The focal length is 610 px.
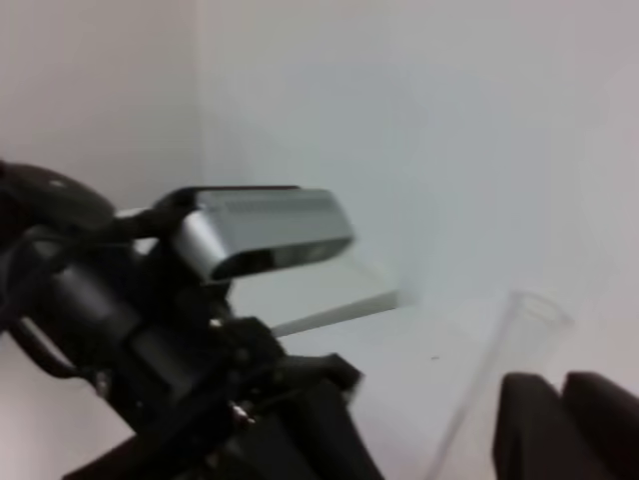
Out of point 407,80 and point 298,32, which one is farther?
point 298,32

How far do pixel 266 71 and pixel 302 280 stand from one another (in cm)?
36.1

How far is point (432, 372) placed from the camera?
72.4cm

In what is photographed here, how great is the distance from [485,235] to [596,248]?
0.130m

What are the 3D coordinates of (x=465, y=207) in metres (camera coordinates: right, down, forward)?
(0.191, -0.061, 0.740)

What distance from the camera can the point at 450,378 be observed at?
713mm

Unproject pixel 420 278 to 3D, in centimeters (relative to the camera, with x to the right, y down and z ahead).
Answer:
(15.3, 2.8, 83.0)

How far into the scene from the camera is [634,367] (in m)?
0.644

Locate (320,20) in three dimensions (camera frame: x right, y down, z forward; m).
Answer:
(0.017, -0.331, 0.853)

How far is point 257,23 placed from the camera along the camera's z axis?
37.97 inches

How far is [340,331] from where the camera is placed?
79.2 centimetres

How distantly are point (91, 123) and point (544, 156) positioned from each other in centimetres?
77.0

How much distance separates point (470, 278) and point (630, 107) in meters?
0.277

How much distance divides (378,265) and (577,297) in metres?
0.293

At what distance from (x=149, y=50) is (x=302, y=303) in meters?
0.575

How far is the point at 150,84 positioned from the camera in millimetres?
1102

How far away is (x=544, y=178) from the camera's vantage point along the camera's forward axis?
0.651m

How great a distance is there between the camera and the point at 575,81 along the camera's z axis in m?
0.595

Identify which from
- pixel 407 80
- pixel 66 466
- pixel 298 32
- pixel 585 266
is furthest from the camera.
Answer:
pixel 298 32

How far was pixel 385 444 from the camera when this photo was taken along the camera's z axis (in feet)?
2.027

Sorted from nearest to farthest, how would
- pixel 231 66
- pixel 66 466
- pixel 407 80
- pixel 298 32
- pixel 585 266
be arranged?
pixel 66 466
pixel 585 266
pixel 407 80
pixel 298 32
pixel 231 66

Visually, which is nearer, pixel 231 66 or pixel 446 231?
pixel 446 231
